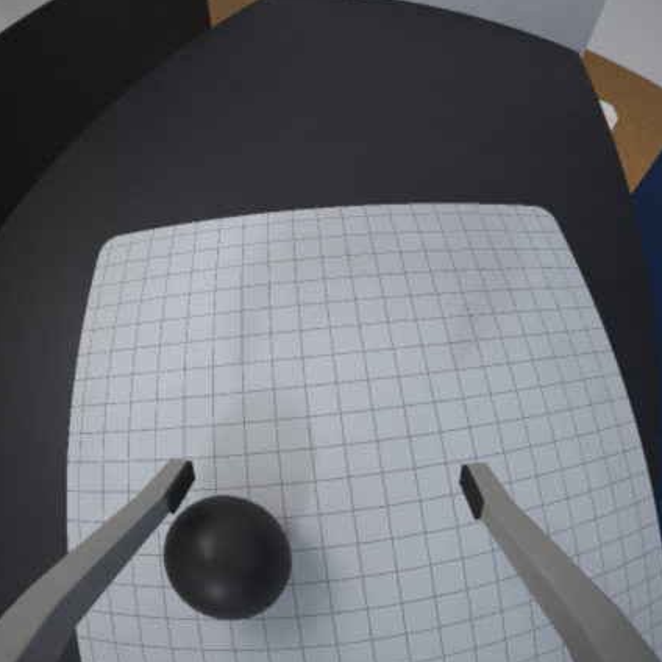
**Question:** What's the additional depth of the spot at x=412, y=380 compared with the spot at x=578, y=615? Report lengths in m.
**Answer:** roughly 0.154 meters

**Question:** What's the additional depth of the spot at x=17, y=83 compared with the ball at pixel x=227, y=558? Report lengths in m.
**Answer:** roughly 0.229 meters

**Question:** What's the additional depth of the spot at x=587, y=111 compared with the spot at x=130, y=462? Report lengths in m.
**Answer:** roughly 0.189 meters

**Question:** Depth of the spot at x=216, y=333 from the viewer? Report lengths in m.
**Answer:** roughly 0.234 meters

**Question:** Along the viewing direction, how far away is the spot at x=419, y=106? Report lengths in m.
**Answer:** roughly 0.353 meters

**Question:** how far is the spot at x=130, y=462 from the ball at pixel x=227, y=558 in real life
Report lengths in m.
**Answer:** roughly 0.101 meters

